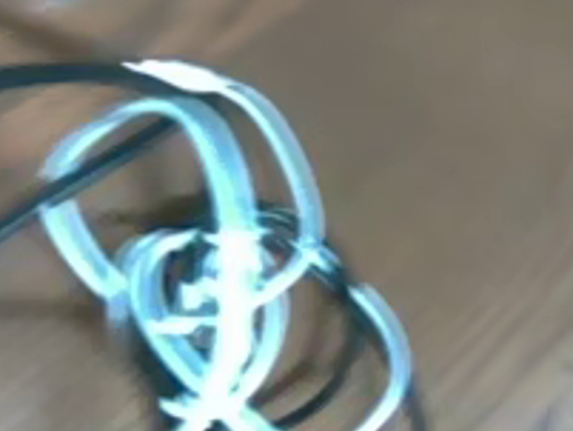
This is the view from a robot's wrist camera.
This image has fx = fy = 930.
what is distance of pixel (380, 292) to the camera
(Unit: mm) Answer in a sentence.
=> Pixel (380, 292) lies at roughly 335 mm from the camera.
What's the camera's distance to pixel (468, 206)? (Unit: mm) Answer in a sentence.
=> From the lens, pixel (468, 206) is about 371 mm away.
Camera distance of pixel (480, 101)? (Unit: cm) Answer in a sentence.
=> From where the picture was taken, pixel (480, 101) is about 39.2 cm away.
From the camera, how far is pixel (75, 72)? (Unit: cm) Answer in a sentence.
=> The camera sees pixel (75, 72) at a depth of 29.4 cm.
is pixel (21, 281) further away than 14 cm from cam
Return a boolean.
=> True
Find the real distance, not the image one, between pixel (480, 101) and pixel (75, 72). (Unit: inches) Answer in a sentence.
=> Pixel (75, 72) lies at a distance from pixel (480, 101) of about 6.9 in.
